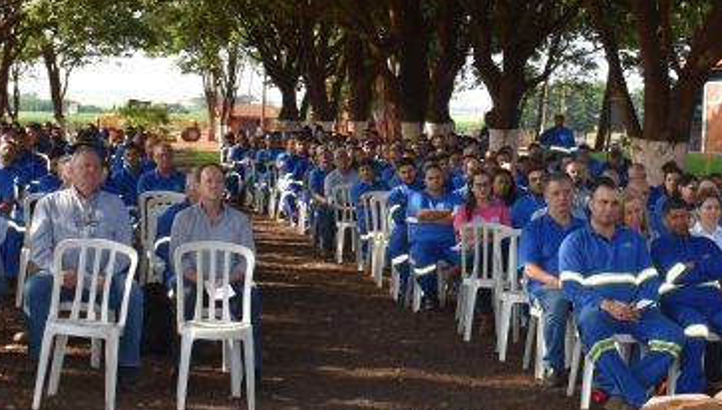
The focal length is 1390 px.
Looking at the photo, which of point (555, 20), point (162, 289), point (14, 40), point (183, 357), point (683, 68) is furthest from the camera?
point (14, 40)

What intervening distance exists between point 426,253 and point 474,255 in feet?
3.97

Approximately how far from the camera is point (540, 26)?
2243cm

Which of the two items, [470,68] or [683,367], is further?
[470,68]

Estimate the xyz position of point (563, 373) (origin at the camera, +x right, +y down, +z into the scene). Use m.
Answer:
(1.30, 1.08, 8.82)

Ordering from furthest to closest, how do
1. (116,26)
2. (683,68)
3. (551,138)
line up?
(116,26) → (551,138) → (683,68)

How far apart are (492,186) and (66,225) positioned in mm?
3966

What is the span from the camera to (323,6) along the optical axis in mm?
26041

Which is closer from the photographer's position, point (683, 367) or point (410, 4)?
point (683, 367)

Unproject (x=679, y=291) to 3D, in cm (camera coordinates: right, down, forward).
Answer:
(196, 53, 842)

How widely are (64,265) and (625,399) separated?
349 cm

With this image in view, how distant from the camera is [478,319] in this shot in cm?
1113

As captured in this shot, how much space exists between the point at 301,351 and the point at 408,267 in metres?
2.57

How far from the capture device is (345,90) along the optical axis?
58.3 meters

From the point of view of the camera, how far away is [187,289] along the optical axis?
9.08 meters

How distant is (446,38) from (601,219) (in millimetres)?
14885

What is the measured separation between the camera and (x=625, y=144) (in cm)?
3886

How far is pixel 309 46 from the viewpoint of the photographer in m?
32.3

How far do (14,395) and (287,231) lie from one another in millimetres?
12028

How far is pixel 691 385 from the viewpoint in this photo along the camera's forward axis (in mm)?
8080

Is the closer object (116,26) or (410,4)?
(410,4)

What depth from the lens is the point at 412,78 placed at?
22.9 meters

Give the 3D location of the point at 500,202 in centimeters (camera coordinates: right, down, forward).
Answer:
(116, -3, 1153)
